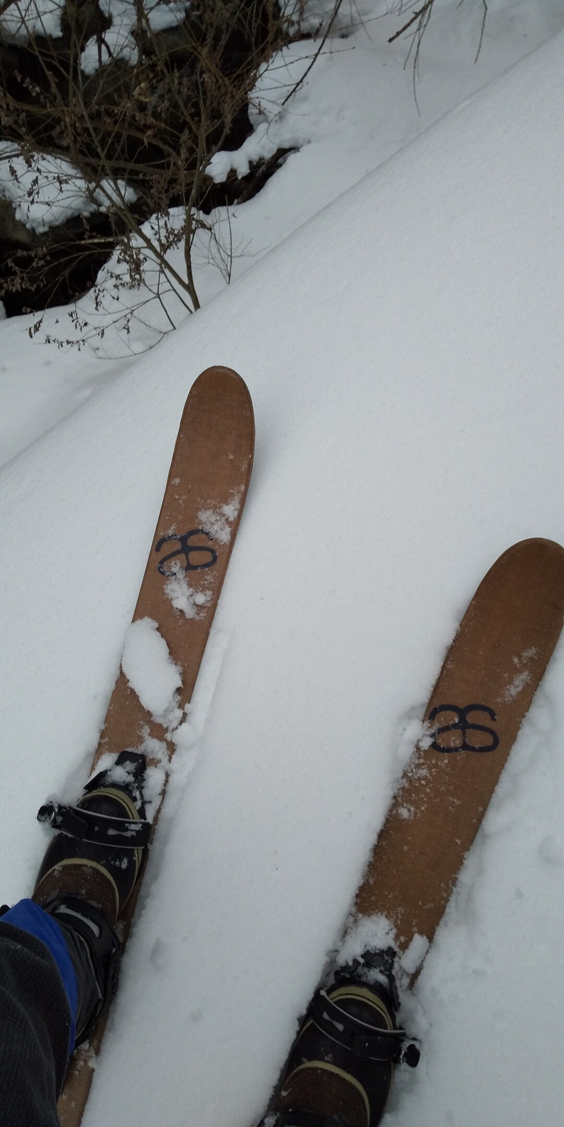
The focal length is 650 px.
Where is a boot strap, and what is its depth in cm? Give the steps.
Location: (96, 826)
Opposite edges: (37, 814), (148, 839)
Span in the image = sqrt((148 - 37)**2 + (839 - 814)**2) = 114 px
Actual span ~ 11.5 cm
Depth = focal length * actual span / span in the image = 650 * 11.5 / 114 = 65.6 cm
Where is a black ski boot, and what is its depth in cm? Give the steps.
Location: (95, 877)
Opposite edges: (77, 1044), (122, 753)
Span in the image = sqrt((122 - 77)**2 + (1044 - 753)**2) = 294 px
Actual span ~ 29.7 cm
Depth = focal length * actual span / span in the image = 650 * 29.7 / 294 = 65.7 cm
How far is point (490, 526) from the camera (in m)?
0.699
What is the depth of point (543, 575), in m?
0.655
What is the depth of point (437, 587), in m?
0.695
